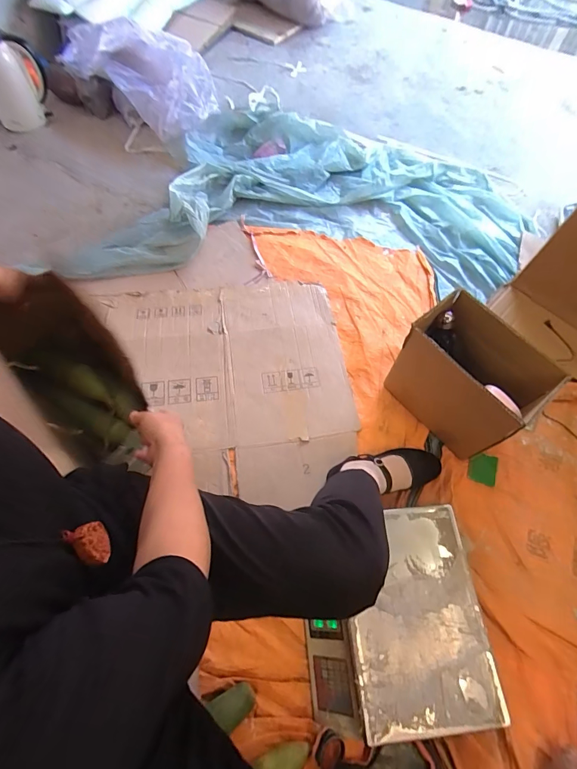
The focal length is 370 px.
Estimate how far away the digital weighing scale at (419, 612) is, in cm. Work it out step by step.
Opposite edges: (406, 508), (406, 742)
Real size ~ 42.5 cm
Size in pixels = 742 - 508 = 234 px
Distance = focal length * real size / size in pixels = 370 * 42.5 / 234 = 67.2 cm
